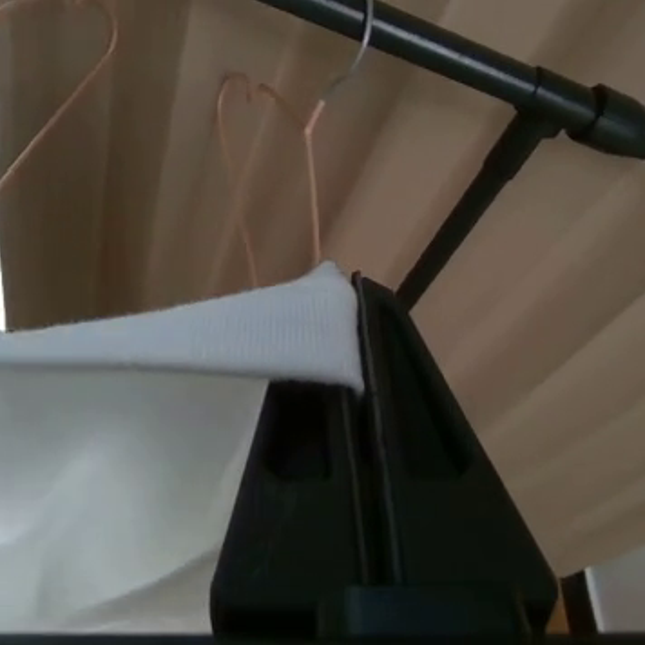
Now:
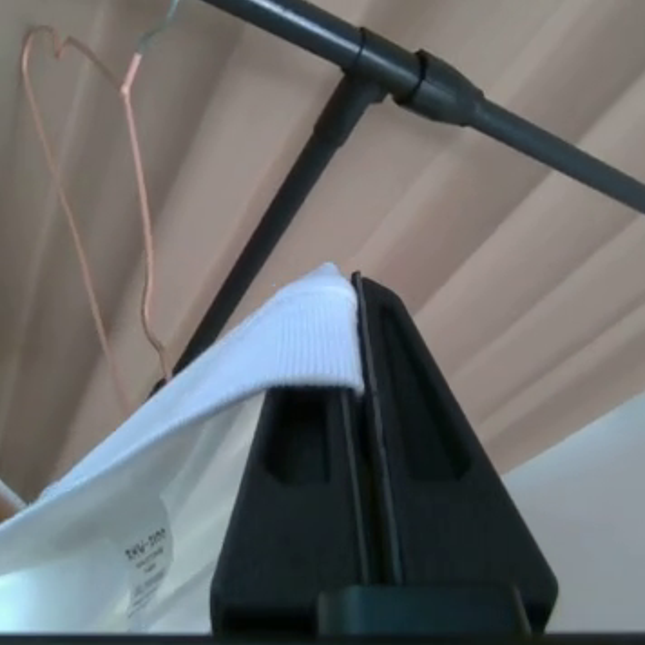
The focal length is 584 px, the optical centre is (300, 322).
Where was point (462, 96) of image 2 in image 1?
[644, 130]
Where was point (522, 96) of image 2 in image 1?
out of view
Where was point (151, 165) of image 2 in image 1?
[321, 192]
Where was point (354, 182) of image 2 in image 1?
[520, 211]
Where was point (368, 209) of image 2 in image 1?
[534, 238]
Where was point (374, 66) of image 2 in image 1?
[549, 103]
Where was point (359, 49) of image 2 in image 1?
[534, 88]
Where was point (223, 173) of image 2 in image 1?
[389, 200]
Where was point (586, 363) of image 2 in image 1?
out of view
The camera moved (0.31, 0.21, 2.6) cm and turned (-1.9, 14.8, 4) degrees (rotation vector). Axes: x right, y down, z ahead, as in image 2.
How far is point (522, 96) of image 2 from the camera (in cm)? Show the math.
Match in image 1: out of view, so can't triangulate
Depth by eye ≈ 67.4 cm
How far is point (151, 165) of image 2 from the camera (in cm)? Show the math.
Match in image 1: (321, 192)
Lens distortion: small
Corrected for the turn = (321, 192) rotated by (1.9, -14.8, -4) degrees = (157, 172)
Disparity in y = 172 − 165 = 7 px, too small to triangulate
Depth by eye ≈ 66.8 cm
